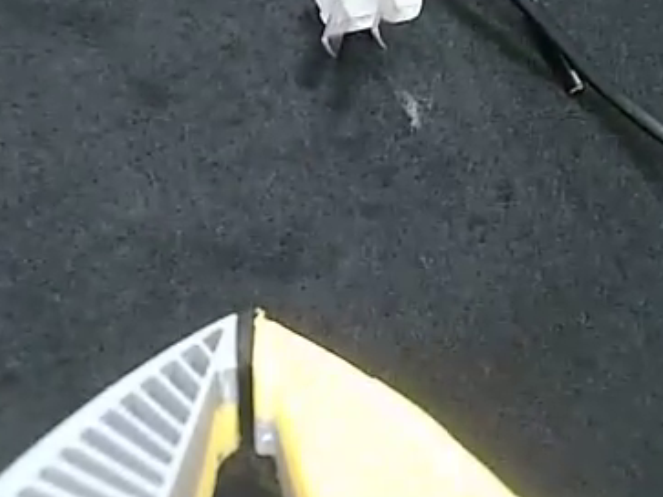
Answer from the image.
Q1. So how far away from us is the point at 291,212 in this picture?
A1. Around 183 mm

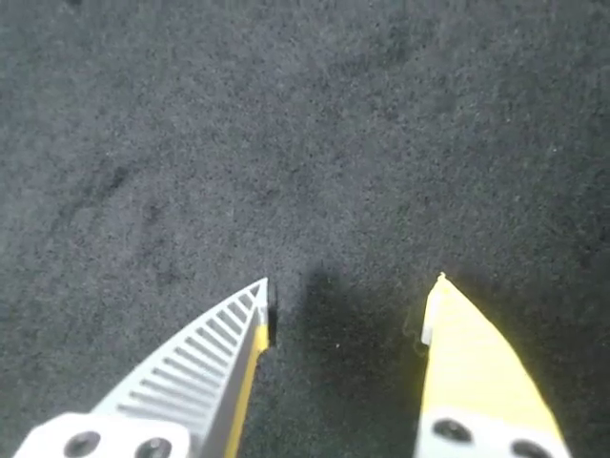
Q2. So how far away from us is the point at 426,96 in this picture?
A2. Around 136 mm

